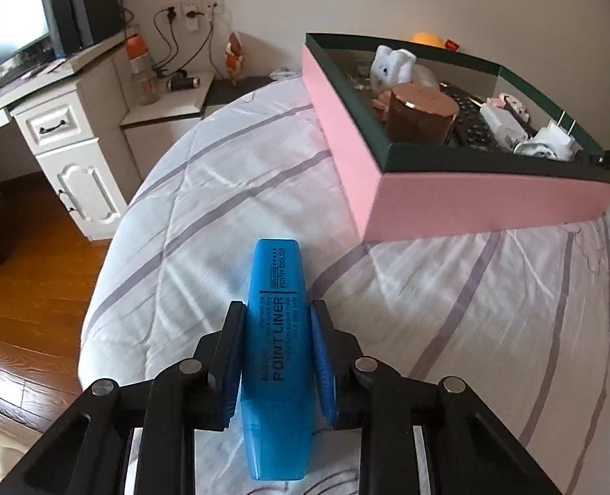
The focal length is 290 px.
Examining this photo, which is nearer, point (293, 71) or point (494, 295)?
point (494, 295)

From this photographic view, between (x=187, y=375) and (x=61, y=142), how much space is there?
96.2cm

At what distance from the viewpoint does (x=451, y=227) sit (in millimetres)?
150

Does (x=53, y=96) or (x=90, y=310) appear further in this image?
(x=53, y=96)

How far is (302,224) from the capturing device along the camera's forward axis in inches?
6.05

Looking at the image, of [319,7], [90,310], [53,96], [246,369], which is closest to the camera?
[246,369]

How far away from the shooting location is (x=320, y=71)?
198 millimetres

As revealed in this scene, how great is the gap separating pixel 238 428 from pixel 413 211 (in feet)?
0.400

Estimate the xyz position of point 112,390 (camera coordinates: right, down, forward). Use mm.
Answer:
(-48, 38, 58)

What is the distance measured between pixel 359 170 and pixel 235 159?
8.8 centimetres

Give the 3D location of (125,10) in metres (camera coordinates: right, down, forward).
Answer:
(-0.683, -0.943, 0.713)

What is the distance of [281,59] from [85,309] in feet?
4.074

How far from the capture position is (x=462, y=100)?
24.1cm

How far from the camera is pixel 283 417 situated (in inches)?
3.23

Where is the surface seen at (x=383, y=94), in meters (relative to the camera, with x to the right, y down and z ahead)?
(0.066, -0.123, 0.210)

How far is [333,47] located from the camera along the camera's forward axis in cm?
25.7

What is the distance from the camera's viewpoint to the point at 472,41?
987 mm

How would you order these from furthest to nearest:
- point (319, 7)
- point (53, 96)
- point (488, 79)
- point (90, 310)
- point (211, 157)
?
point (319, 7) > point (53, 96) > point (488, 79) > point (211, 157) > point (90, 310)

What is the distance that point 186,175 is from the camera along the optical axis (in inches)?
6.94

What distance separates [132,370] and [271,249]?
0.082 meters

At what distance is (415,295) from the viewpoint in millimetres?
131

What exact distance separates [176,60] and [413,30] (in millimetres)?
1031

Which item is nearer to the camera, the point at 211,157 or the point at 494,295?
the point at 494,295
